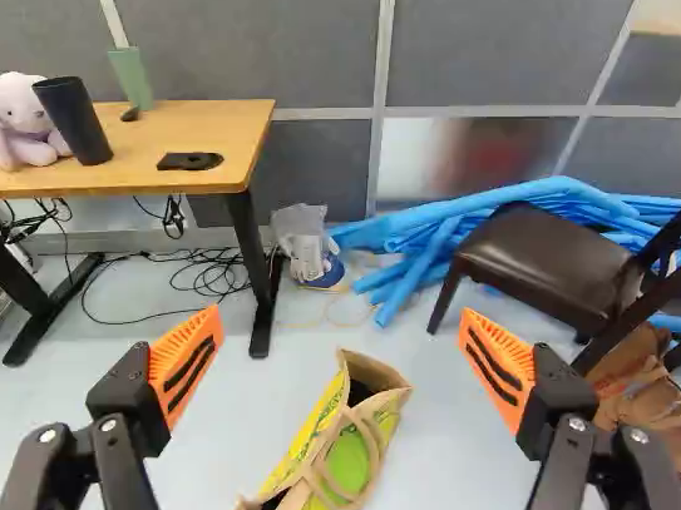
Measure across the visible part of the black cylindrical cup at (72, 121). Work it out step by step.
Real span ≈ 7.6 cm
Edge pixels: (57, 129), (93, 111)
Span in the image = sqrt((93 - 57)^2 + (129 - 111)^2) = 40 px
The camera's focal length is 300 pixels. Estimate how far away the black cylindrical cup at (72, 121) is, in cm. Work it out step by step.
Depth = focal length * real span / span in the image = 300 * 7.6 / 40 = 57.0 cm
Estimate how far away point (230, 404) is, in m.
0.971
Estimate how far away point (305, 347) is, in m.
1.122
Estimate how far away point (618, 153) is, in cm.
132.2
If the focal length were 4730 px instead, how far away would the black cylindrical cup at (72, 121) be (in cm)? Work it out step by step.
Depth = focal length * real span / span in the image = 4730 * 7.6 / 40 = 898.7 cm
